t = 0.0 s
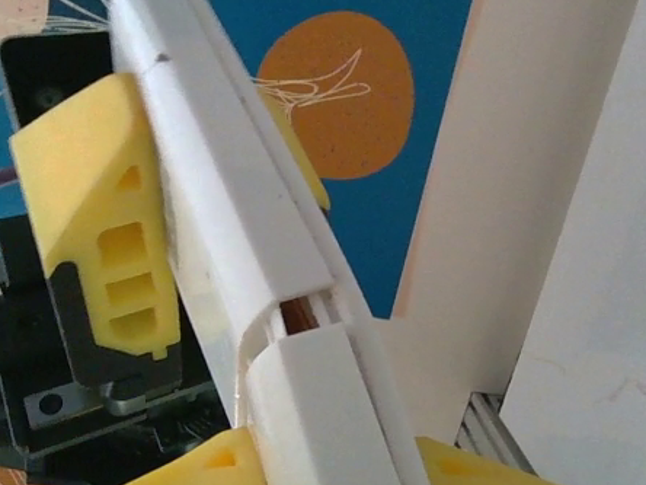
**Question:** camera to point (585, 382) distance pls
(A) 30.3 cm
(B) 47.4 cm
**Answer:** (B)

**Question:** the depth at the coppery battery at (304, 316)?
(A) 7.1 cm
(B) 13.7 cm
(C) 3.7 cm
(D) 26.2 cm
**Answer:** (A)

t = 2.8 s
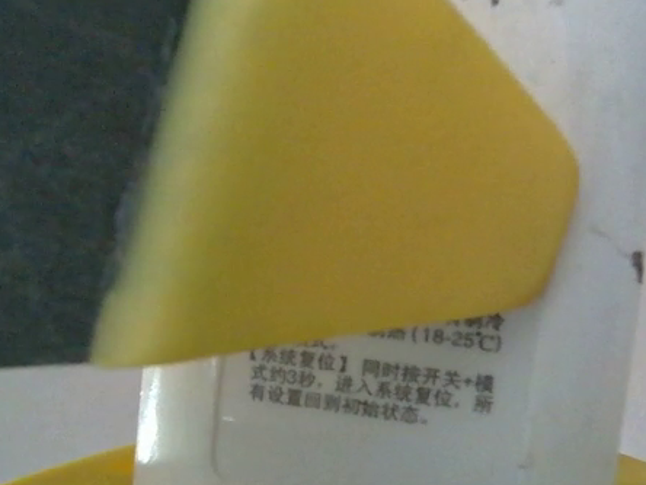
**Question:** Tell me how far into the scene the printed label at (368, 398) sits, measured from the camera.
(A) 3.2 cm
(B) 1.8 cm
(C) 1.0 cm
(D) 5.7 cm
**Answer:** (D)

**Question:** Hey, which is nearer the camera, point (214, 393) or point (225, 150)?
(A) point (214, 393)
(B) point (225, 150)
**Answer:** (B)

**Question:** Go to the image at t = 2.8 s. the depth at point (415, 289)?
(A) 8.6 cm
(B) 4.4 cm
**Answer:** (B)

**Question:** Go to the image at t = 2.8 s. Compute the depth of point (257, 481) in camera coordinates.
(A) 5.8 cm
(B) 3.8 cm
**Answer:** (A)

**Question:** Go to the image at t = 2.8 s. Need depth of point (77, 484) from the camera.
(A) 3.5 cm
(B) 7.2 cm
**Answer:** (B)

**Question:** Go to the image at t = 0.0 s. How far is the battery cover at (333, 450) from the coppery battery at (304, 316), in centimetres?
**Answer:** 1.7 cm

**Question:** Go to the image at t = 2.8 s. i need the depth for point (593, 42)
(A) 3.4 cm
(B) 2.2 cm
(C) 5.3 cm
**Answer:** (C)

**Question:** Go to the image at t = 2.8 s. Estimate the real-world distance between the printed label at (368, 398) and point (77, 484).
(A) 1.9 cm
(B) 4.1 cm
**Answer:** (B)

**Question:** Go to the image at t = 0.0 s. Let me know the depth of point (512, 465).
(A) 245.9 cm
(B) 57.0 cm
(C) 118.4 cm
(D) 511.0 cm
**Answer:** (B)

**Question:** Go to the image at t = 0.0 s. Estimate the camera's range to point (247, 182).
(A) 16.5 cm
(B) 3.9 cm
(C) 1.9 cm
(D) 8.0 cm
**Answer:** (D)

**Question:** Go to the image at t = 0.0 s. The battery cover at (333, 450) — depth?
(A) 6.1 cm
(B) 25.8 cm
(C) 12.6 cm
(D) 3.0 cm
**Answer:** (A)

